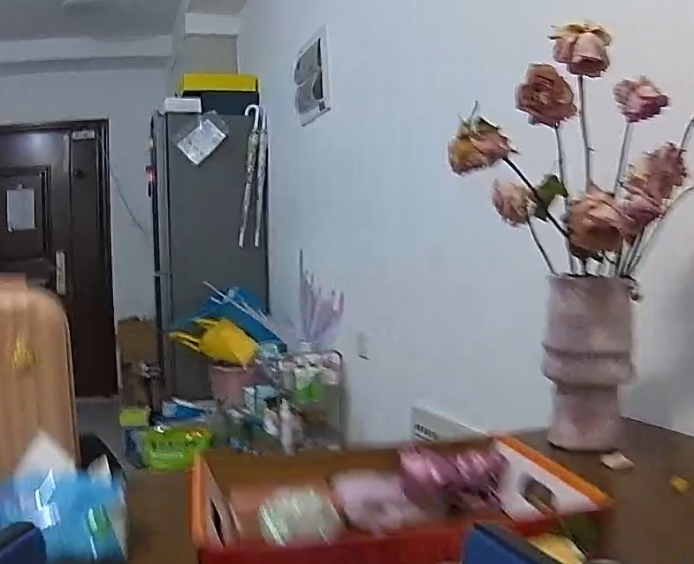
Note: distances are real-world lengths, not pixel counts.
**Question:** What's the straight distance from pixel (x=318, y=111) over to pixel (x=85, y=245)? Use a full sentence.
**Answer:** Pixel (x=85, y=245) lies at a distance from pixel (x=318, y=111) of about 277 centimetres.

**Question:** What's the straight distance from pixel (x=344, y=151) over to pixel (x=226, y=278)? Use a full sentence.
**Answer:** Pixel (x=226, y=278) lies at a distance from pixel (x=344, y=151) of about 120 centimetres.

**Question:** What's the straight distance from pixel (x=264, y=535) over to pixel (x=345, y=76)? Use a full sentence.
**Answer:** Pixel (x=345, y=76) lies at a distance from pixel (x=264, y=535) of about 199 centimetres.

**Question:** Is pixel (x=318, y=111) further away from the camera than pixel (x=85, y=245)? Yes or no?
**Answer:** no

